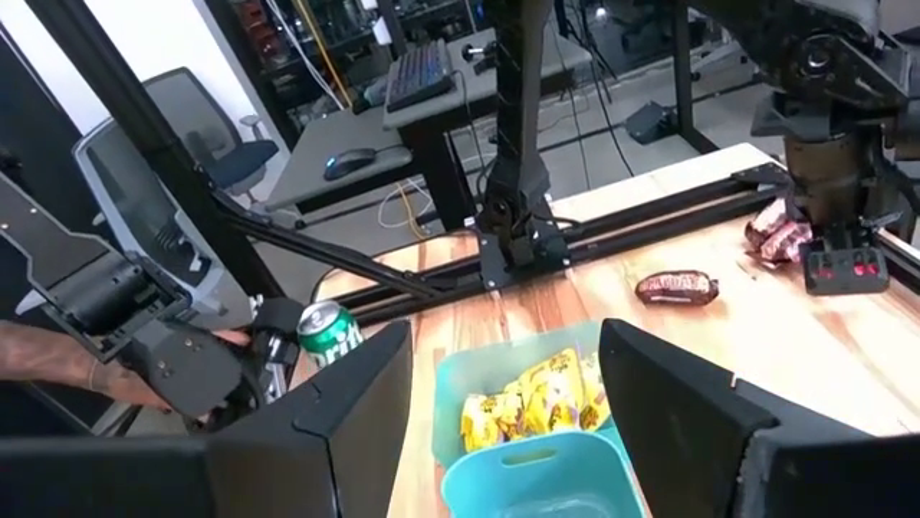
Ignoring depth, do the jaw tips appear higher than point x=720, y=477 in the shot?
yes
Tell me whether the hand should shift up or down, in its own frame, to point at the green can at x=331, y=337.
down
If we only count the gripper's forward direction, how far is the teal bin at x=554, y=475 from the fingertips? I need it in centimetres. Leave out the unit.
21
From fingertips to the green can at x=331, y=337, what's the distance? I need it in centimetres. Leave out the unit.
45
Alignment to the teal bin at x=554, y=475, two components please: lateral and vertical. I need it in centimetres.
6 to the right / 25 down
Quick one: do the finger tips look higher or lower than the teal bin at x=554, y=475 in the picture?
higher
